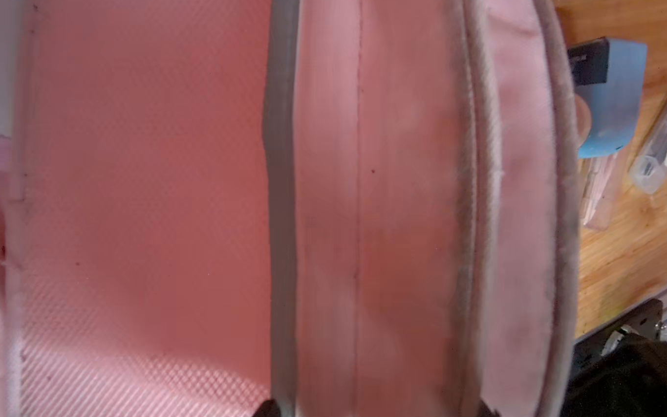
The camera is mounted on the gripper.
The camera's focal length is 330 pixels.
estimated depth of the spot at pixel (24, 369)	0.13 m
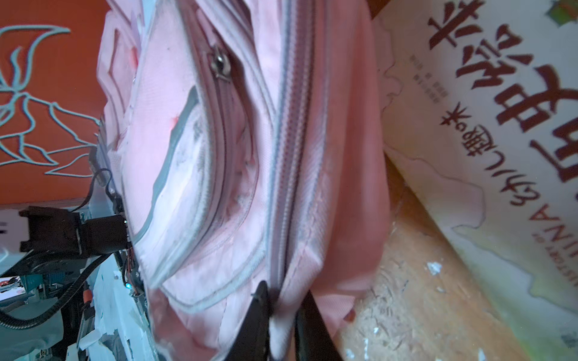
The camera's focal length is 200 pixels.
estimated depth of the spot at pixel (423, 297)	0.12 m
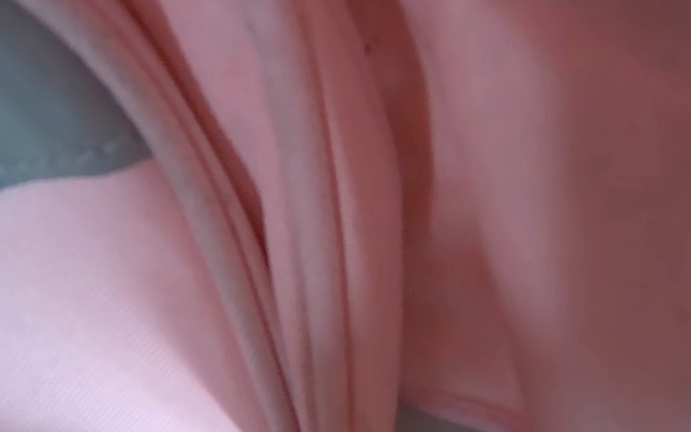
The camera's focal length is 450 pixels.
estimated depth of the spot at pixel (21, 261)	0.07 m
